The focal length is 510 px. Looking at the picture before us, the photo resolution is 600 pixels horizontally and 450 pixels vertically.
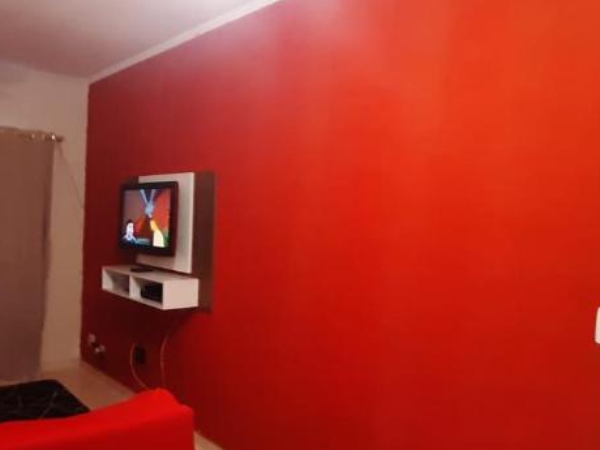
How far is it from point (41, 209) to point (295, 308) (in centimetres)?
233

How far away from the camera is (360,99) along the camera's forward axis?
2.15 meters

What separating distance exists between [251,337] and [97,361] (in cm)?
186

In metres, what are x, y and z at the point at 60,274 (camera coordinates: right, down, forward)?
(-1.94, 0.40, 3.77)

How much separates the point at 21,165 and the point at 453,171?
9.76 feet

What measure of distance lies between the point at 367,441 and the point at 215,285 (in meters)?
1.07

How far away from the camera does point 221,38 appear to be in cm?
273

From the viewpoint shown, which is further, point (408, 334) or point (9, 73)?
point (9, 73)

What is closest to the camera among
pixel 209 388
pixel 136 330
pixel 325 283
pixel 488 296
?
pixel 488 296

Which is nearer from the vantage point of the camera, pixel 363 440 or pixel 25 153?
pixel 363 440

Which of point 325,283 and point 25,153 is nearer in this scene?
point 325,283

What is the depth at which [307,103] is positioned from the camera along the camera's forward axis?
2.32 m

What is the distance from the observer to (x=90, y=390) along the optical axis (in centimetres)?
338

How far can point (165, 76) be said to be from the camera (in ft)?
10.1

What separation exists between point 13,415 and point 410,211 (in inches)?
105

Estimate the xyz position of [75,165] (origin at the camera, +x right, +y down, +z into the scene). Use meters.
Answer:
(-1.83, -0.49, 3.81)

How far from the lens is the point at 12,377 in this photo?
11.1 feet

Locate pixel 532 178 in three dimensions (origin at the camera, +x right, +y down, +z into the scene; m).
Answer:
(0.65, -0.14, 1.75)

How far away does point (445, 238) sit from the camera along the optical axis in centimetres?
191

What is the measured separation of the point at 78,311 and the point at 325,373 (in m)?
2.54

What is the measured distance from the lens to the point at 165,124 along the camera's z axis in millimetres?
3073

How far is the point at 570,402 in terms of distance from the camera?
5.44 ft

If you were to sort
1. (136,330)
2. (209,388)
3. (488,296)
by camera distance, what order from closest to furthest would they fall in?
(488,296)
(209,388)
(136,330)
